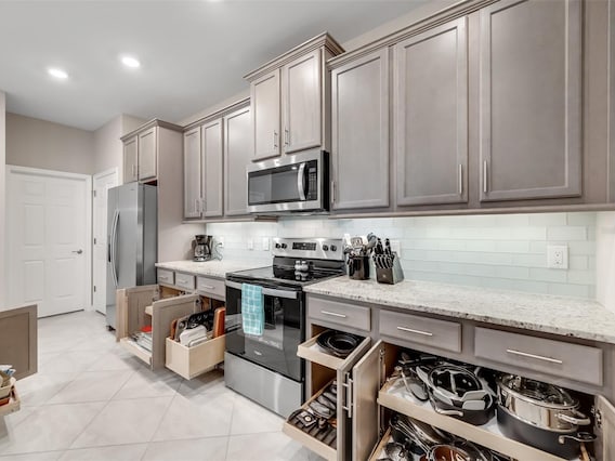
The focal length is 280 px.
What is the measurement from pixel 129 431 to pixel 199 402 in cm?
45

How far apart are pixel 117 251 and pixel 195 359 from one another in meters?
1.92

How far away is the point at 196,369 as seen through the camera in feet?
6.65

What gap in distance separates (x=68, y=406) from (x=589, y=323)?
2.99 m

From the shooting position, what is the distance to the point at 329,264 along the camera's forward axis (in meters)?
2.28

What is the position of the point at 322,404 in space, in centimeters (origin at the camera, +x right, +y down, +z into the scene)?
(8, 103, 167)

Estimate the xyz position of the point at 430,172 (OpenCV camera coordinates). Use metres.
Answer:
(0.69, -0.33, 1.64)

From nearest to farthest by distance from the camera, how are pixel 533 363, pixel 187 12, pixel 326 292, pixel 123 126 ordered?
pixel 533 363
pixel 326 292
pixel 187 12
pixel 123 126

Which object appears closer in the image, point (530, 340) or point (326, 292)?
point (530, 340)

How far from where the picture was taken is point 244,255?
3.02m

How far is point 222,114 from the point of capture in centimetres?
276

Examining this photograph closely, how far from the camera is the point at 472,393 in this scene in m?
1.24

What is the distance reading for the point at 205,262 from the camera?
3.11 m

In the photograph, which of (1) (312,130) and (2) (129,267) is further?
(2) (129,267)

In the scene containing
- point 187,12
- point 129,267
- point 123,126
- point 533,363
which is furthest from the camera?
point 123,126

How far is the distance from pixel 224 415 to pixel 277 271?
1.06 m

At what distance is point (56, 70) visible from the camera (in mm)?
2614

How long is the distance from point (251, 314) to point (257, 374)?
431mm

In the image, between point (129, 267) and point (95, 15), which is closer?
point (95, 15)

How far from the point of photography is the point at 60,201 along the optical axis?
3902mm

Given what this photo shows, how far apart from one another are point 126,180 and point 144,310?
1.79 metres

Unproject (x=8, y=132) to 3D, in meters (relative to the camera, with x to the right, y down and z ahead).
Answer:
(-3.86, -1.26, 3.41)

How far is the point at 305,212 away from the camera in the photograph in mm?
2176
